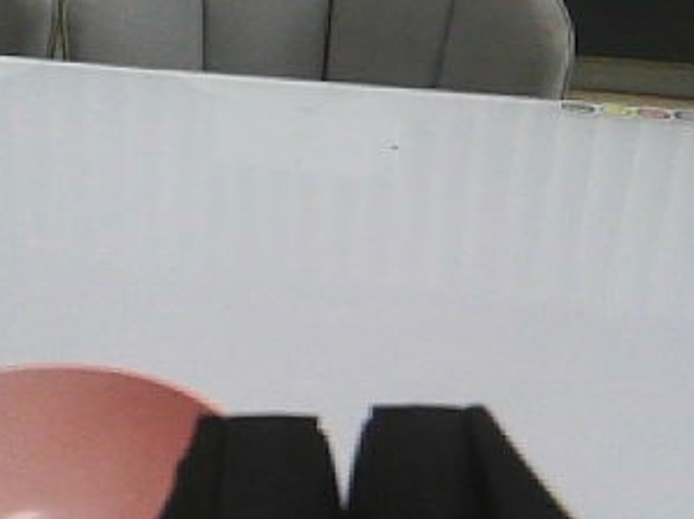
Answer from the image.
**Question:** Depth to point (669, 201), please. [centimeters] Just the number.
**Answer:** 70.5

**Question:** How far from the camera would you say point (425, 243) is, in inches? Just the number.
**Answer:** 24.8

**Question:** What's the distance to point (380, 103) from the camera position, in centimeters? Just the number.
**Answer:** 83.4

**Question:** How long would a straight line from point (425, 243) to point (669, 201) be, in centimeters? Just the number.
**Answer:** 17.3

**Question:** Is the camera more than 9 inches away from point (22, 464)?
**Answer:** yes

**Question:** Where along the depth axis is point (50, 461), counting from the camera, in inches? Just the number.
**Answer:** 15.3

